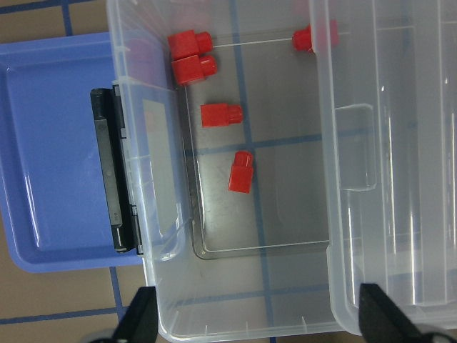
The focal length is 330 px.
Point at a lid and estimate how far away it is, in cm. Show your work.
Location: (53, 199)
Endpoints: (43, 40), (75, 269)
Span in pixels = √((75 − 43)² + (269 − 40)²) = 231 px
Actual span ≈ 33.1 cm
Distance = focal length × actual span ÷ span in pixels = 330 × 33.1 ÷ 231 = 47.3 cm
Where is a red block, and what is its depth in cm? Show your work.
Location: (241, 173)
Endpoints: (238, 191), (245, 152)
Span in pixels = √((245 − 238)² + (191 − 152)²) = 40 px
Actual span ≈ 5.7 cm
Distance = focal length × actual span ÷ span in pixels = 330 × 5.7 ÷ 40 = 47.0 cm
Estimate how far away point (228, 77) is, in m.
0.48
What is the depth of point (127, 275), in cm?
52.0
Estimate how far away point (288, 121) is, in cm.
48.9
